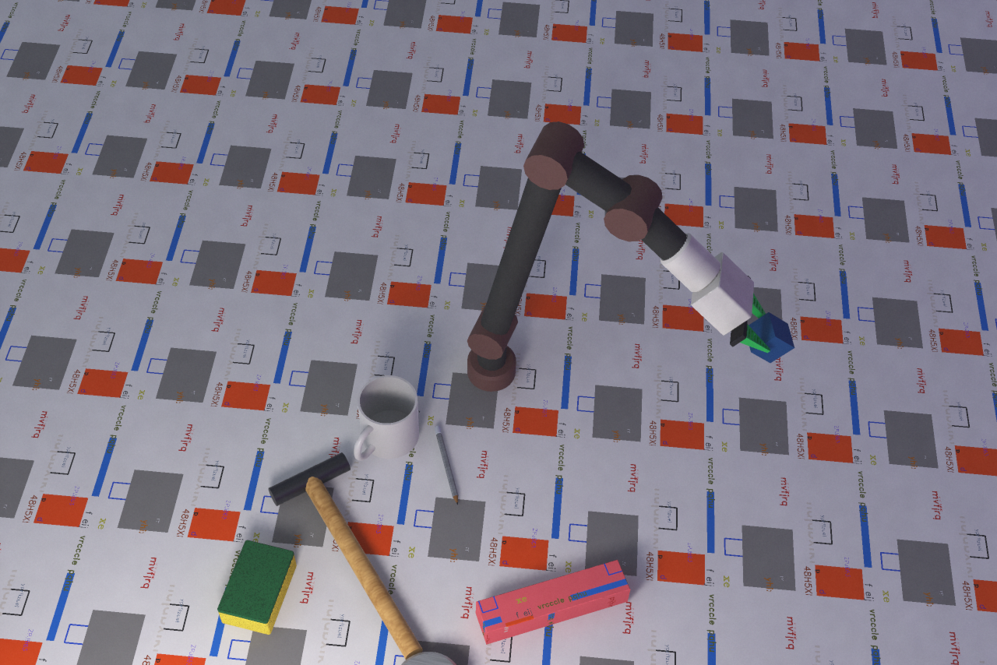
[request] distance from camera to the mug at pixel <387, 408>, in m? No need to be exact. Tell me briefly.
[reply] Maybe 1.8 m.
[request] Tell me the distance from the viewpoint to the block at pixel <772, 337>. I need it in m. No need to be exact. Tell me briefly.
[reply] Close to 1.6 m.
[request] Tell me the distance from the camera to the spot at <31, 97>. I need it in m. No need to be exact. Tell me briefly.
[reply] The depth is 2.2 m.
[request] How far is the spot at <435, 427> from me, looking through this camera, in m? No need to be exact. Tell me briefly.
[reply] It's 1.8 m away.
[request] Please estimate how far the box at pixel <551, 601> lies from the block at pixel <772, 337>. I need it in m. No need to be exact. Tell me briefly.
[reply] I get 0.4 m.
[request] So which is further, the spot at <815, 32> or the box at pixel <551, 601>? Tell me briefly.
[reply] Probably the spot at <815, 32>.
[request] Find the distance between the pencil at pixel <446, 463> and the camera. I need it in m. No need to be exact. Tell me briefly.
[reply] I'd say 1.8 m.
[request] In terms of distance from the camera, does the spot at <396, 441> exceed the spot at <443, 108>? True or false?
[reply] False.
